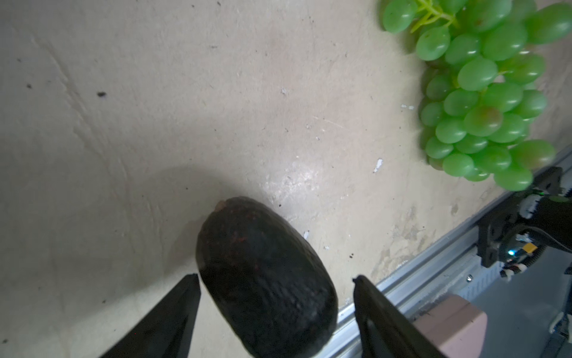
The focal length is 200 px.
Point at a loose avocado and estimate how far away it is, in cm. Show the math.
Position in the image: (266, 279)
Edges: (220, 311), (311, 247)
Apparent size = √((311 − 220)² + (311 − 247)²) = 111 px
Real size ≈ 4.8 cm
Distance = focal length × real size / apparent size = 200 × 4.8 / 111 = 8.6 cm
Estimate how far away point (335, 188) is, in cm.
14.4
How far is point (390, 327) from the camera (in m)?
0.07
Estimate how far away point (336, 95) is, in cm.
13.2
